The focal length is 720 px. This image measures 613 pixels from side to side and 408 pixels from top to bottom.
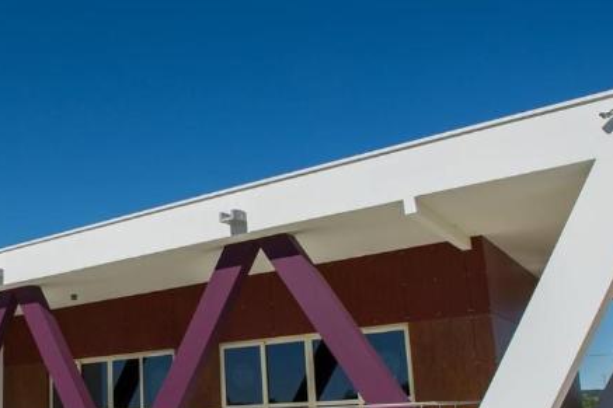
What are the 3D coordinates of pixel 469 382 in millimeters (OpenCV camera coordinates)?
(2652, 3033, 12540)

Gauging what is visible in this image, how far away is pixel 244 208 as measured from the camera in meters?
11.5

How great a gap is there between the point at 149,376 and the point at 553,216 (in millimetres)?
8910

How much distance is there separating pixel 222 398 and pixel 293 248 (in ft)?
16.4

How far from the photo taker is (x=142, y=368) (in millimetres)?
15849

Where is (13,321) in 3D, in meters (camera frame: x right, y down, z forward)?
(-7.64, 3.07, 17.61)

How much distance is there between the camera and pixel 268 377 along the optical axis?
14.3 meters

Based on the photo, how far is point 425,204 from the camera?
34.8 ft

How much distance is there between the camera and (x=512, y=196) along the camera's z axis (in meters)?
10.7

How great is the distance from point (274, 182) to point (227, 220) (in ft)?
3.05

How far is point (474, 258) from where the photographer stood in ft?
42.8

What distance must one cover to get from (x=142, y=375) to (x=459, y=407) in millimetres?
7098

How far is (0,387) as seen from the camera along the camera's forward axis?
1722 centimetres

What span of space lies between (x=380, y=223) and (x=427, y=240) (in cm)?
191

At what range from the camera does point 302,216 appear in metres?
11.0

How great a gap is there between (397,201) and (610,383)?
12.5 metres

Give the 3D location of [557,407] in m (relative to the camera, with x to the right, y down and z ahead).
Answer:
(2.86, 2.41, 8.87)

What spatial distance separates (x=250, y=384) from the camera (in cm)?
1444
